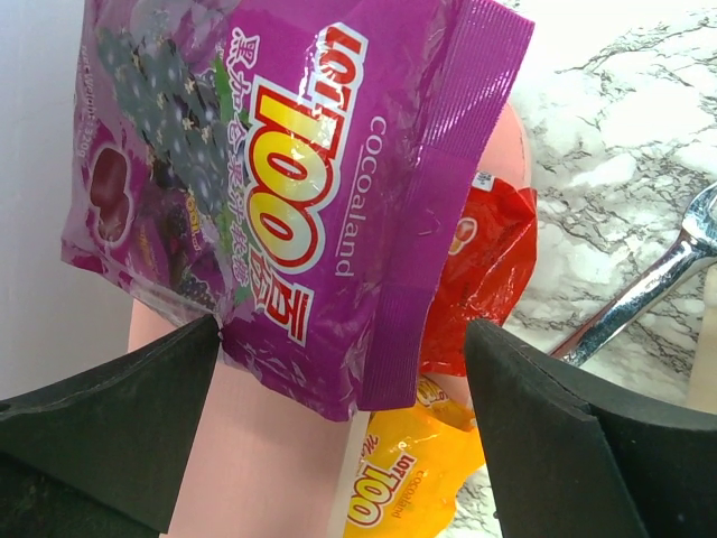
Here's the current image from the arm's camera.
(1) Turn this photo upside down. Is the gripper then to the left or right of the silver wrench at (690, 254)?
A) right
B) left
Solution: A
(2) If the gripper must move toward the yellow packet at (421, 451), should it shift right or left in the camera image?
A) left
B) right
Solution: B
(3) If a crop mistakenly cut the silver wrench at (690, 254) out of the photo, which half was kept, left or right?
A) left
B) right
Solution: A
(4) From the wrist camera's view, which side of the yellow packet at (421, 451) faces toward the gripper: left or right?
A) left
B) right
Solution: A
